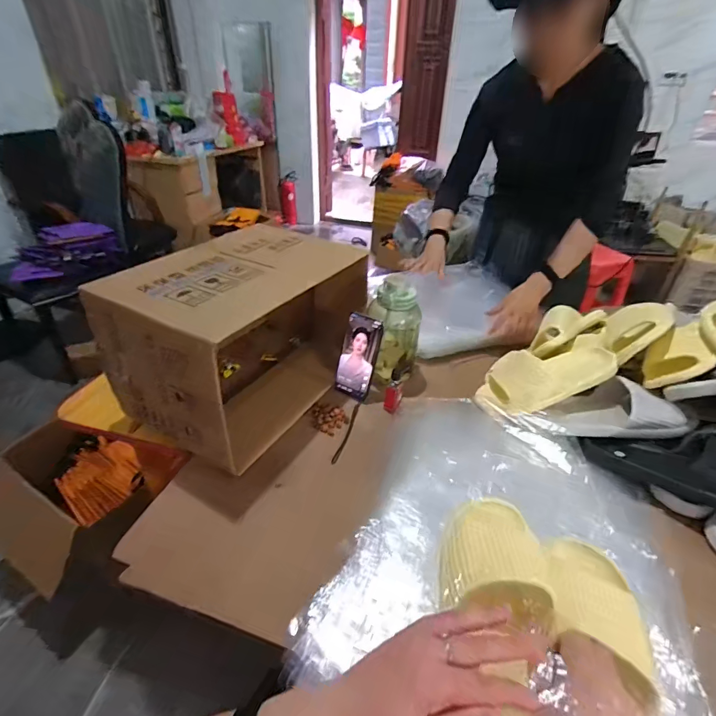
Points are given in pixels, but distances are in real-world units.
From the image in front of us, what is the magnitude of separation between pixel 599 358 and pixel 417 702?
636mm

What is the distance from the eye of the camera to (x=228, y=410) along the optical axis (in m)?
0.678

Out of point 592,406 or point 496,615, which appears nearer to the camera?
point 496,615

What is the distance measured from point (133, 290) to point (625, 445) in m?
0.818

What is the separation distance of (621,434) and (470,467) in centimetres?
27.2

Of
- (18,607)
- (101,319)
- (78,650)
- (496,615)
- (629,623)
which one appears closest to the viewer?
(496,615)

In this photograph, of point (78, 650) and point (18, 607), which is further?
point (18, 607)

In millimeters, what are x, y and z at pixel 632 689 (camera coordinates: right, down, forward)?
(227, 273, 324)

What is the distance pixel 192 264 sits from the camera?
0.669 metres

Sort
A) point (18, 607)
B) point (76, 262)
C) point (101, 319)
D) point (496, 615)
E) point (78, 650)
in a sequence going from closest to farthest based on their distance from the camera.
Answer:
point (496, 615)
point (101, 319)
point (78, 650)
point (18, 607)
point (76, 262)

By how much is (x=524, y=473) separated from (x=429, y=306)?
721 millimetres

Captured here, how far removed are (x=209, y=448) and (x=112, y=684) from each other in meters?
0.813

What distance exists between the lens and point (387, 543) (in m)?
0.499

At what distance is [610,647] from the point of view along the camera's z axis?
1.129 ft

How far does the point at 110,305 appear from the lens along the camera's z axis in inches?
22.17

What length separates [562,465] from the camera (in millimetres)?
611

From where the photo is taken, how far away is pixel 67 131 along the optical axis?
1.699 metres

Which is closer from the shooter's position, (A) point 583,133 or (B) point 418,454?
(B) point 418,454

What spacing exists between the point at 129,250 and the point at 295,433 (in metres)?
1.938

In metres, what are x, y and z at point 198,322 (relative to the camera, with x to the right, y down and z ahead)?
(-0.222, -0.049, 0.546)

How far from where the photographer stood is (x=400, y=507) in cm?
54.2

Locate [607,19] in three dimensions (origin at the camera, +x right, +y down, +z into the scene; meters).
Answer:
(0.551, -0.747, 0.867)

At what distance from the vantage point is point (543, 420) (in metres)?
0.661
